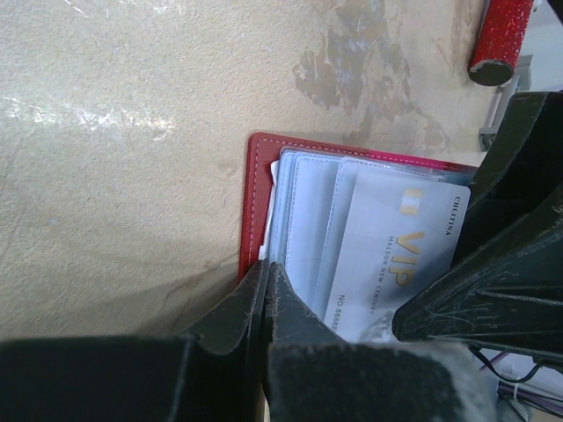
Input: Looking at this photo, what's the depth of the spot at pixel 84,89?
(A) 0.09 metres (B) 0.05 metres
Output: A
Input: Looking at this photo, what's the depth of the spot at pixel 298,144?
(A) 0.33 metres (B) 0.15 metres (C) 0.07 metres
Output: B
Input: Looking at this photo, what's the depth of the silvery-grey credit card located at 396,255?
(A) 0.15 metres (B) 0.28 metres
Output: A
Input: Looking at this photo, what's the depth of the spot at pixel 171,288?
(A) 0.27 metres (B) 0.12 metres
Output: B
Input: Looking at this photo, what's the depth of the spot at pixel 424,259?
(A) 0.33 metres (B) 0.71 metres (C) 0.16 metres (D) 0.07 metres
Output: C
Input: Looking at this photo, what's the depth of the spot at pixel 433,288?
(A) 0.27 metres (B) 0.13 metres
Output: B
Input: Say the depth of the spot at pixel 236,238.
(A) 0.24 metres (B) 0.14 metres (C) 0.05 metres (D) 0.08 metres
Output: B
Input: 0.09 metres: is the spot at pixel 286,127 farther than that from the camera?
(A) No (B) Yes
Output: B
